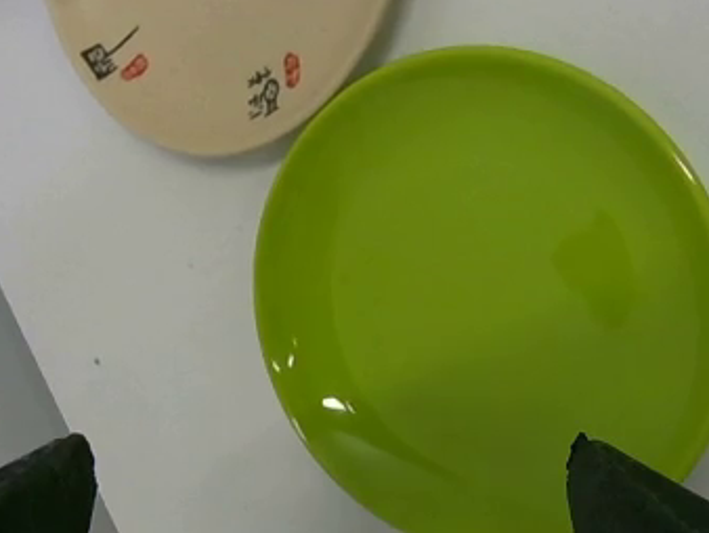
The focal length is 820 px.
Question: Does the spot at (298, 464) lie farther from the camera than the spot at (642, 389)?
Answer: yes

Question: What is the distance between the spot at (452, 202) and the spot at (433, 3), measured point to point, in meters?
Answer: 0.057 meters

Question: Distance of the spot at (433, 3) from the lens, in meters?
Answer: 0.244 meters

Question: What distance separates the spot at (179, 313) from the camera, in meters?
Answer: 0.319 meters

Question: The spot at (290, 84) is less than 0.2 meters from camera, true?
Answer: no

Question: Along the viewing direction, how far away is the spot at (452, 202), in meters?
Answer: 0.247 meters

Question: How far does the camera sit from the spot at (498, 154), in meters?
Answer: 0.236 meters

